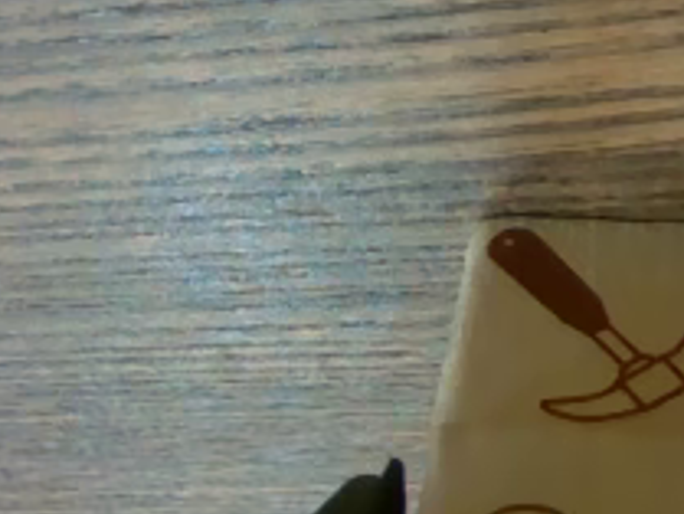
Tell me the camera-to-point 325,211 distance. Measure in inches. 4.5
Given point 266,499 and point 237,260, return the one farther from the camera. point 266,499
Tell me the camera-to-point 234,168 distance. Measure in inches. 4.5
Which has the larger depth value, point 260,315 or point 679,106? point 260,315
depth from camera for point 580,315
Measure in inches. 3.8
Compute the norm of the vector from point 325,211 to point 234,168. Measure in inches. 0.4
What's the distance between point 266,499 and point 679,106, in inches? 3.2
